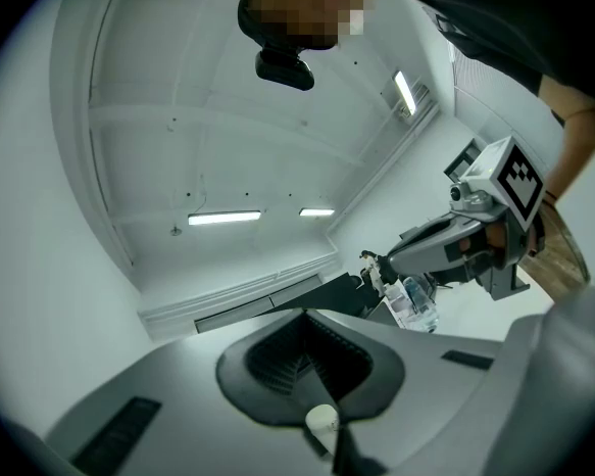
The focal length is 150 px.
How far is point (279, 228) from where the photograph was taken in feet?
13.88

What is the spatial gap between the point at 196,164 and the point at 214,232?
5.027 ft

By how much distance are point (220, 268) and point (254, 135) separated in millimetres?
2651

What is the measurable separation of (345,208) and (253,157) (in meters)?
3.13

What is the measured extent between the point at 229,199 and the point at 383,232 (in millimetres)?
3906

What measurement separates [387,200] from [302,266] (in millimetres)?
2885

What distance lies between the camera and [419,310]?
0.61 m

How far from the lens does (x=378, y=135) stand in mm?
3305

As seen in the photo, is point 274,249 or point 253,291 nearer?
point 253,291

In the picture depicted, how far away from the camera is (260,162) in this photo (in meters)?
2.54

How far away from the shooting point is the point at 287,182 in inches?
127.98

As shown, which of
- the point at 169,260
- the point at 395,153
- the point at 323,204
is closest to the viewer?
the point at 169,260

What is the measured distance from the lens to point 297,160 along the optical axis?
2913mm

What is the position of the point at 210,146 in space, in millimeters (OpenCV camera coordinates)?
(-1252, -1312, 1861)

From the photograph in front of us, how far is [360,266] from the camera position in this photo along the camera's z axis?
455.5cm

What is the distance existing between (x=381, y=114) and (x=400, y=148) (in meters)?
0.94

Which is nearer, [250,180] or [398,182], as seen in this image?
[250,180]

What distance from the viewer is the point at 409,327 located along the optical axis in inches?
24.24

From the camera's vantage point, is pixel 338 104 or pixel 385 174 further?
pixel 385 174

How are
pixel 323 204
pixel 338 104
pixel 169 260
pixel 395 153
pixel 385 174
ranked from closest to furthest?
pixel 338 104, pixel 169 260, pixel 395 153, pixel 385 174, pixel 323 204

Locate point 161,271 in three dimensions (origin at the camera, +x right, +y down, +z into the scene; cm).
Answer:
(-267.9, 66.4, 245.5)

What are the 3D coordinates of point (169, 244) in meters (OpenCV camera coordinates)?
(-2.566, 0.142, 2.605)

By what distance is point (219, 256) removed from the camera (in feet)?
10.68
